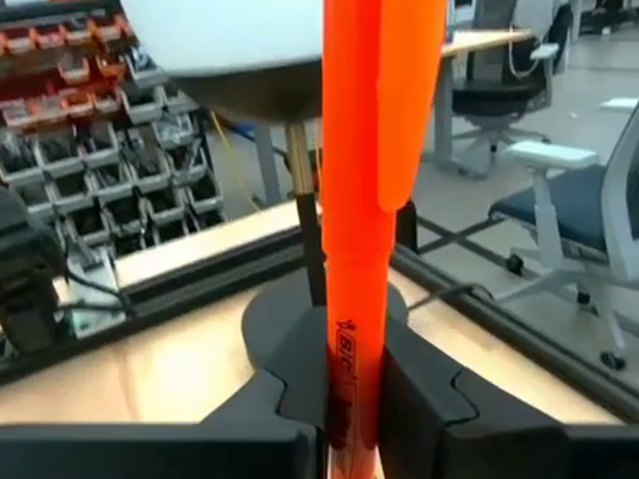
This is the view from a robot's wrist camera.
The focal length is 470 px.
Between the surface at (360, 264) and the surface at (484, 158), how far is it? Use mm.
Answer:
about 3193 millimetres
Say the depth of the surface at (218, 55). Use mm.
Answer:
about 257 millimetres
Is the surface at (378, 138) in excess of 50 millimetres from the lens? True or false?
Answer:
true
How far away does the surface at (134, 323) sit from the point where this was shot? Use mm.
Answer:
about 469 millimetres
